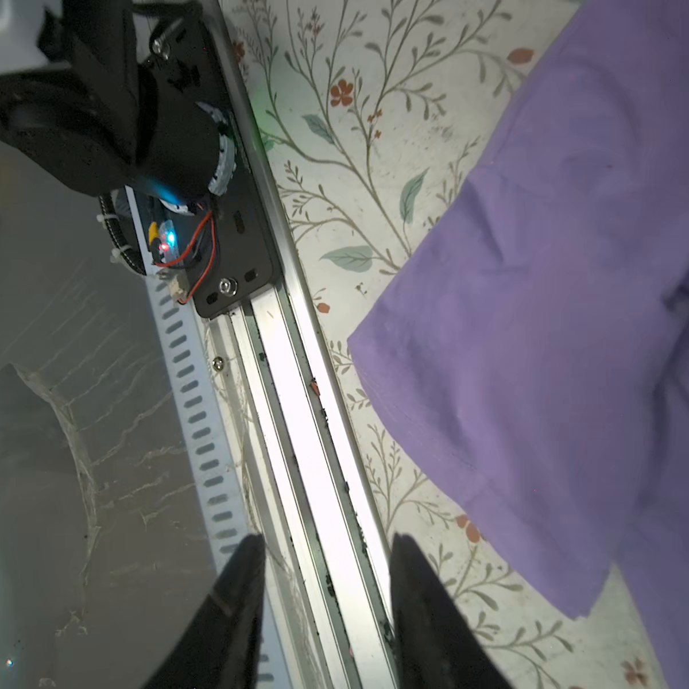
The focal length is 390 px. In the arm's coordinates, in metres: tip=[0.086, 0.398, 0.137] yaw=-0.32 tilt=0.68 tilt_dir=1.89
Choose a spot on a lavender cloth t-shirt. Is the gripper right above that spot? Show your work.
Lavender cloth t-shirt: at (626, 348)
Going straight down, the gripper lands at: (426, 450)
Error right in the picture ≈ 0.089 m
Error up in the picture ≈ 0.049 m
Picture right, in the arm's axes = (cos(yaw), sin(yaw)) = (cos(-0.32), sin(-0.32)) = (0.949, -0.315)
Picture up, in the arm's axes = (-sin(yaw), cos(yaw)) = (0.315, 0.949)
Move = error right × picture right + error up × picture up = 0.089 × (0.949, -0.315) + 0.049 × (0.315, 0.949) = (0.100, 0.018) m
Target = tip + move = (0.086, 0.398) + (0.100, 0.018) = (0.186, 0.416) m
Distance to move = √(0.100² + 0.018²) = 0.102 m
Lined up (within 0.02 m)? 0.102 ≥ 0.02, so no
